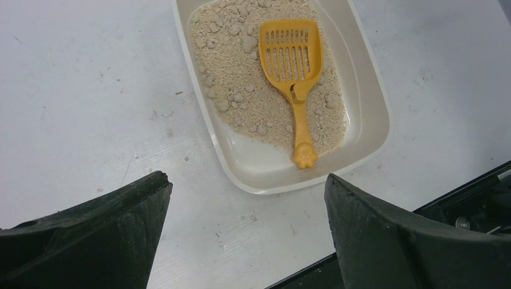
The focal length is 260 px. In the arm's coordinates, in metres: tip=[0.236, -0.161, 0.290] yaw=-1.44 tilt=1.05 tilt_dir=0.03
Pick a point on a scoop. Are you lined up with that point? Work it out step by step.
Scoop: pixel (290, 38)
Spot straight below the gripper: (222, 185)
Offset right in the picture ≈ 0.104 m
Offset up in the picture ≈ 0.245 m
Picture right, in the arm's axes = (cos(yaw), sin(yaw)) = (cos(-1.44), sin(-1.44)) = (0.130, -0.991)
Picture up, in the arm's axes = (-sin(yaw), cos(yaw)) = (0.991, 0.130)
Move = offset right · picture right + offset up · picture up = 0.104 · (0.130, -0.991) + 0.245 · (0.991, 0.130) = (0.256, -0.071) m
New position = tip + move = (0.236, -0.161) + (0.256, -0.071) = (0.492, -0.232) m
Distance to move = √(0.256² + (-0.071)²) = 0.266 m
Lined up (within 0.02 m)? 0.266 ≥ 0.02, so no
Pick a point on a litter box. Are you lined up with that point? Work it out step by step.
Litter box: pixel (260, 168)
Spot straight below the gripper: (222, 185)
Offset right in the picture ≈ 0.060 m
Offset up in the picture ≈ 0.028 m
Picture right, in the arm's axes = (cos(yaw), sin(yaw)) = (cos(-1.44), sin(-1.44)) = (0.130, -0.991)
Picture up, in the arm's axes = (-sin(yaw), cos(yaw)) = (0.991, 0.130)
Move = offset right · picture right + offset up · picture up = 0.060 · (0.130, -0.991) + 0.028 · (0.991, 0.130) = (0.036, -0.056) m
New position = tip + move = (0.236, -0.161) + (0.036, -0.056) = (0.272, -0.217) m
Distance to move = √(0.036² + (-0.056)²) = 0.067 m
Lined up (within 0.02 m)? 0.067 ≥ 0.02, so no
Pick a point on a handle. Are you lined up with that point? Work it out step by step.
Handle: pixel (304, 156)
Spot straight below the gripper: (222, 185)
Offset right in the picture ≈ 0.127 m
Offset up in the picture ≈ 0.047 m
Picture right, in the arm's axes = (cos(yaw), sin(yaw)) = (cos(-1.44), sin(-1.44)) = (0.130, -0.991)
Picture up, in the arm's axes = (-sin(yaw), cos(yaw)) = (0.991, 0.130)
Move = offset right · picture right + offset up · picture up = 0.127 · (0.130, -0.991) + 0.047 · (0.991, 0.130) = (0.063, -0.120) m
New position = tip + move = (0.236, -0.161) + (0.063, -0.120) = (0.299, -0.281) m
Distance to move = √(0.063² + (-0.120)²) = 0.136 m
Lined up (within 0.02 m)? 0.136 ≥ 0.02, so no
